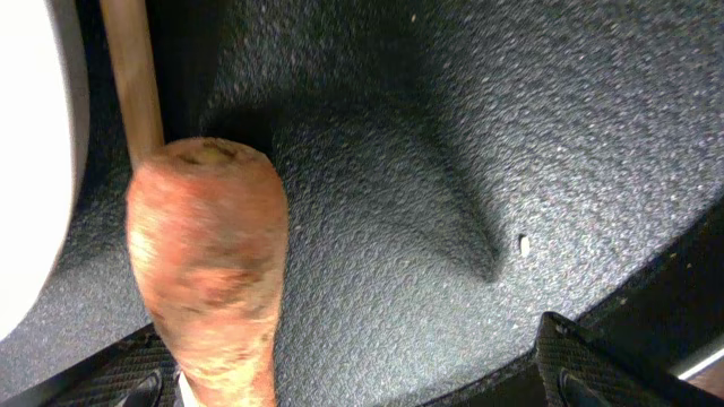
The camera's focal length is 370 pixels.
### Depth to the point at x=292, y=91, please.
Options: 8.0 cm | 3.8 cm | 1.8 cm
8.0 cm

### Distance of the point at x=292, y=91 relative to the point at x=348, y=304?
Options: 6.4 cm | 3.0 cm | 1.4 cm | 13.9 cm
6.4 cm

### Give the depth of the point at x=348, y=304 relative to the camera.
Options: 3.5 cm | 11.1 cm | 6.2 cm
11.1 cm

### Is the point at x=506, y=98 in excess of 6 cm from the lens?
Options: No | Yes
Yes

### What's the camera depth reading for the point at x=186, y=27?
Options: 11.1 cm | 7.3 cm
7.3 cm

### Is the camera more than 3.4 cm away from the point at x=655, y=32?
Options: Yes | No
Yes

